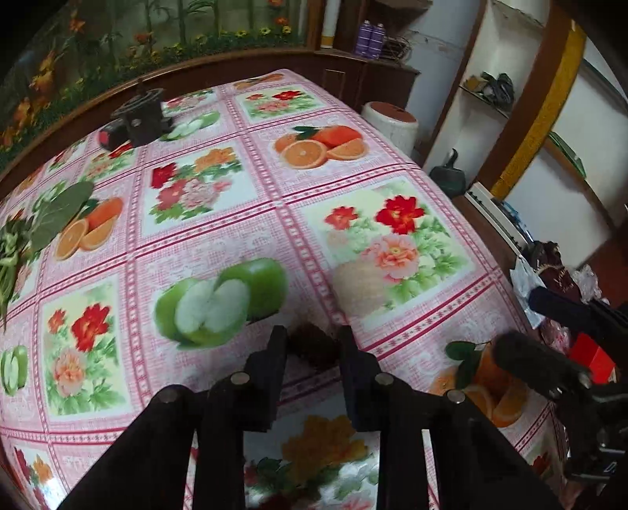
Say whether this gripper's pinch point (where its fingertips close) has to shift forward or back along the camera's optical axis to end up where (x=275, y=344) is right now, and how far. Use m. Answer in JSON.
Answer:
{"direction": "back", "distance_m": 0.028}

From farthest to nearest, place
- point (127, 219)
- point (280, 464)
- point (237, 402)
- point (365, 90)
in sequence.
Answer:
point (365, 90) → point (127, 219) → point (280, 464) → point (237, 402)

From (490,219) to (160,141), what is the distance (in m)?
1.082

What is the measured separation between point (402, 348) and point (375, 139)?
0.199 metres

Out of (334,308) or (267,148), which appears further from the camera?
(267,148)

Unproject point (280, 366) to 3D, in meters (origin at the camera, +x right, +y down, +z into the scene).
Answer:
(-0.012, 0.038, 0.091)

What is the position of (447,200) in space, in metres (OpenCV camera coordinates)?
(0.119, -0.061, 0.181)

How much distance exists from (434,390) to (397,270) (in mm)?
78

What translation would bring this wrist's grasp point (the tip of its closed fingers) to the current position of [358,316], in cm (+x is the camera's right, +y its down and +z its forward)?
(2.7, -0.9, 0.2)

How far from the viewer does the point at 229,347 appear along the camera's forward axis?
0.122 m

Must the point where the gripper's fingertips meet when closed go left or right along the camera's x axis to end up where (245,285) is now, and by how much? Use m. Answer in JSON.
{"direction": "left", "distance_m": 0.039}

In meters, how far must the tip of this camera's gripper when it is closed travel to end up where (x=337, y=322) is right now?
0.016

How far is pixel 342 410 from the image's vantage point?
0.358ft

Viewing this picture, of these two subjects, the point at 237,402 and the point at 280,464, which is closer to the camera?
the point at 237,402

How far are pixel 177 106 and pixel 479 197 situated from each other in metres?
1.093

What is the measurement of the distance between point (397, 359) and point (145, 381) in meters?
0.144

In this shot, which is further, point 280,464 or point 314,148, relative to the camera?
point 314,148

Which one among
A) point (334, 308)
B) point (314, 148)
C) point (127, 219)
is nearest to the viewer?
point (334, 308)

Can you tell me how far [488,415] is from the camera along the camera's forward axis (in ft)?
0.324

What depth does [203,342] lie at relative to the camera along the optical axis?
121mm

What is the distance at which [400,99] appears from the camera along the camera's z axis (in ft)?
3.444

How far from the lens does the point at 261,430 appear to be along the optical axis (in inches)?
2.51

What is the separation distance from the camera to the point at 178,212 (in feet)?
0.543

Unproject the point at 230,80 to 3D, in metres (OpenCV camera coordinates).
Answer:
(-0.343, -0.813, 0.754)

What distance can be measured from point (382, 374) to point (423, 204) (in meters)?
0.144

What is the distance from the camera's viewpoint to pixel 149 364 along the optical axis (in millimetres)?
109

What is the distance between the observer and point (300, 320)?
133 mm
